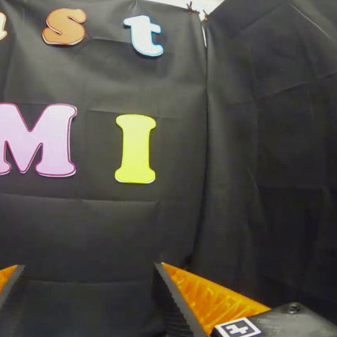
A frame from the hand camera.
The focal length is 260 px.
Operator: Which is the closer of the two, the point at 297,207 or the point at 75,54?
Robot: point at 297,207
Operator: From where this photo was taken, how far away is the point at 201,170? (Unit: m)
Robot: 1.192
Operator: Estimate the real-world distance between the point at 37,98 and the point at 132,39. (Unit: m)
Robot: 0.625
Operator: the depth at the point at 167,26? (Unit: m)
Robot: 1.315
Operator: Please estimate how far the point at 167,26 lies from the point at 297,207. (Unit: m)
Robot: 1.248
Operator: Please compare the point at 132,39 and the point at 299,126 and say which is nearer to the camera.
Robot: point at 299,126
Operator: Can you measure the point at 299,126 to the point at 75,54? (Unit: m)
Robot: 1.014
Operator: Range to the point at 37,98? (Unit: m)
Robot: 0.934
